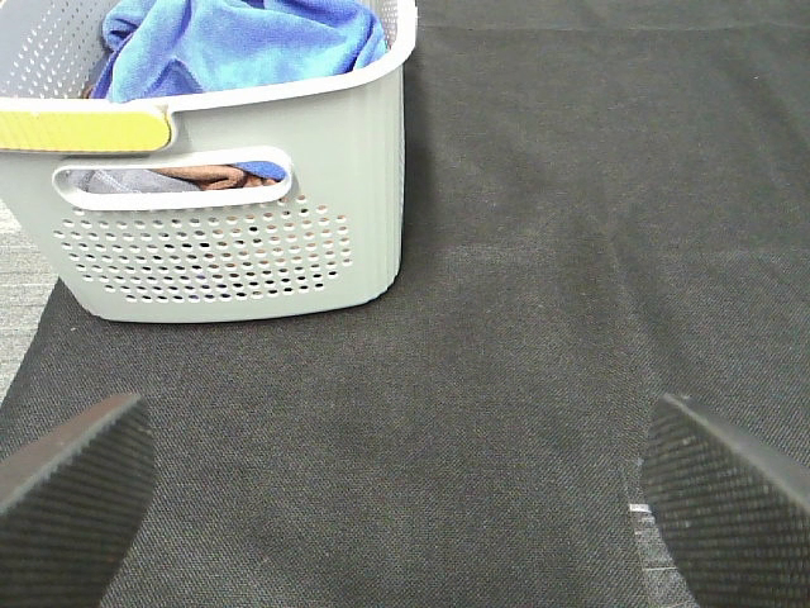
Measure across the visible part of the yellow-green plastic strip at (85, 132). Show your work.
Real span ≈ 2.6 cm
Endpoints: (85, 154), (86, 101)
Span in pixels = √((86 - 85)² + (154 - 101)²) = 53 px
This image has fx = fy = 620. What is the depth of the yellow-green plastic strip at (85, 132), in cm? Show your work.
Depth = focal length · real span / span in pixels = 620 · 2.6 / 53 = 30.4 cm
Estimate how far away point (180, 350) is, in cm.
43.0
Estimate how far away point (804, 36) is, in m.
0.667
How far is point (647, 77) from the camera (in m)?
0.625
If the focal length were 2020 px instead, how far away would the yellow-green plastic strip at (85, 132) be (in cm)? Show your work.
Depth = focal length · real span / span in pixels = 2020 · 2.6 / 53 = 99.1 cm
